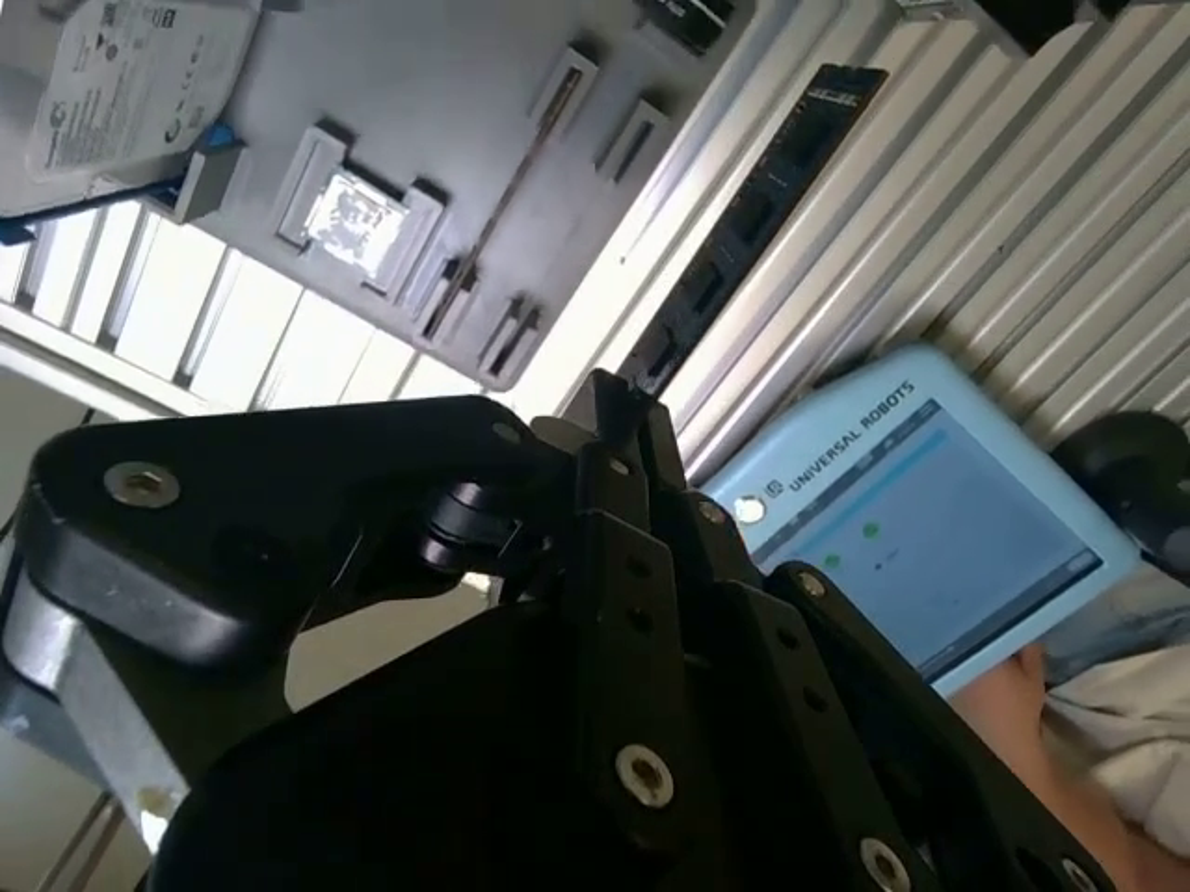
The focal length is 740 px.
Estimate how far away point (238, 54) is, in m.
0.29
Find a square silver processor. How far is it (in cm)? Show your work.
Location: (354, 222)
Opposite edges: (317, 201), (395, 244)
Apparent size = √((395 − 317)² + (244 − 201)²) = 89 px
True size ≈ 3.8 cm
Depth = focal length × true size ÷ apparent size = 740 × 3.8 ÷ 89 = 31.6 cm
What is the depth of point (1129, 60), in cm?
32.2
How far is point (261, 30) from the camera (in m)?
0.30
